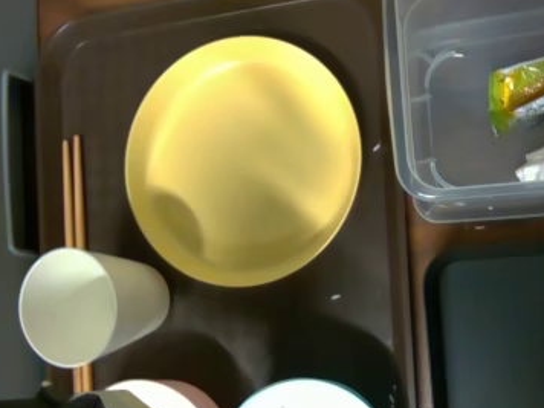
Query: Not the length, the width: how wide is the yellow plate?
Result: 0.183 meters
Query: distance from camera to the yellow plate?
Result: 0.382 meters
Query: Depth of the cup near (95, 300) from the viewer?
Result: 0.324 meters
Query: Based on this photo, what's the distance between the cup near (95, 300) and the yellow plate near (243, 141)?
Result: 0.158 meters
